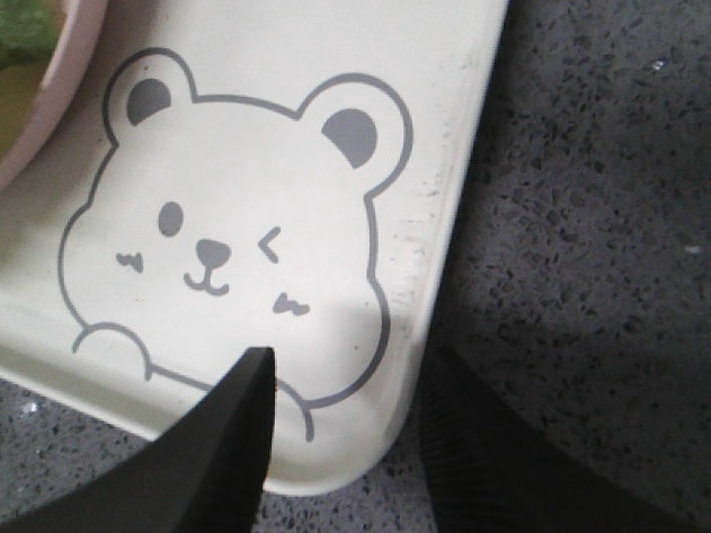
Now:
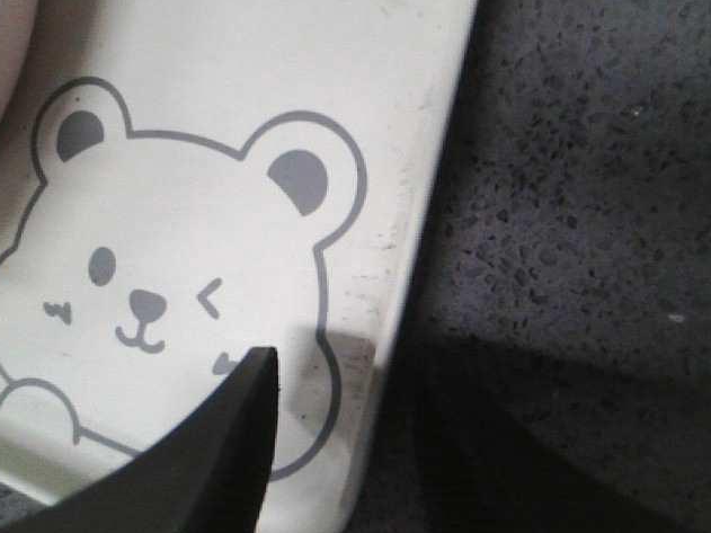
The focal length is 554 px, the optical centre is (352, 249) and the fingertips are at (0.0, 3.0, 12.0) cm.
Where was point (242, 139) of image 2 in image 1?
[298, 100]
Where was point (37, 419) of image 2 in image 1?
[111, 359]
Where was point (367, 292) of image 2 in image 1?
[414, 235]
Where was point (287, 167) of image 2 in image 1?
[340, 124]
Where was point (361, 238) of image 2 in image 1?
[407, 186]
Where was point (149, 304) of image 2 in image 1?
[214, 252]
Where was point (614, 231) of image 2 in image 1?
[637, 174]
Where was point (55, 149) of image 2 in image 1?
[126, 114]
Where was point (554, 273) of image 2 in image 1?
[583, 213]
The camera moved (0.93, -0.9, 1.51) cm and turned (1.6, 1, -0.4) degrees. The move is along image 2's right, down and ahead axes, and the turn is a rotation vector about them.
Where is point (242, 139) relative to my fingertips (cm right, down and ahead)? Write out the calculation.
Same point in image 1: (298, 100)
Lens distortion: small
Without the rotation = (298, 100) rotated by (-1.6, -1, 0.4) degrees = (290, 116)
Disparity in x = 290 − 242 = 48 px
Pixels from centre = 290 − 352 = -62 px
Depth = (focal length × move right − pixels from centre × move ahead) ÷ disparity = (554 × 0.93 − (-62) × 1.51) ÷ 48 = (515.22 − (-93.62)) ÷ 48 = 608.84 ÷ 48 = 12.7 cm
Right of the camera = (x − centre x) × depth ÷ focal length = (242 − 352) × 12.7 ÷ 554 = -2.5 cm
Down from the camera = (y − centre y) × depth ÷ focal length = (139 − 249) × 12.7 ÷ 554 = -2.5 cm
From the fingertips = (right, down, depth) − fingertips = (-2.5, -2.5, 12.7) − (0.0, 3.0, 12.0) = (-2.5, -5.5, 0.7) cm
Would closing now pinch that exact spot? no
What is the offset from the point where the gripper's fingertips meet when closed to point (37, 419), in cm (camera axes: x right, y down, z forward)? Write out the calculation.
Same point in image 1: (111, 359)
Lens distortion: small
Without the rotation = (111, 359) rotated by (-1.6, -1, 0.4) degrees = (97, 374)
Disparity in x = 97 − 37 = 60 px
Pixels from centre = 97 − 352 = -255 px
Depth = (focal length × move right − pixels from centre × move ahead) ÷ disparity = (554 × 0.93 − (-255) × 1.51) ÷ 60 = (515.22 − (-385.05)) ÷ 60 = 900.27 ÷ 60 = 15.0 cm
Right of the camera = (x − centre x) × depth ÷ focal length = (37 − 352) × 15.0 ÷ 554 = -8.5 cm
Down from the camera = (y − centre y) × depth ÷ focal length = (419 − 249) × 15.0 ÷ 554 = 4.6 cm
From the fingertips = (right, down, depth) − fingertips = (-8.5, 4.6, 15.0) − (0.0, 3.0, 12.0) = (-8.5, 1.6, 3.0) cm
Would closing now pinch that exact spot? no
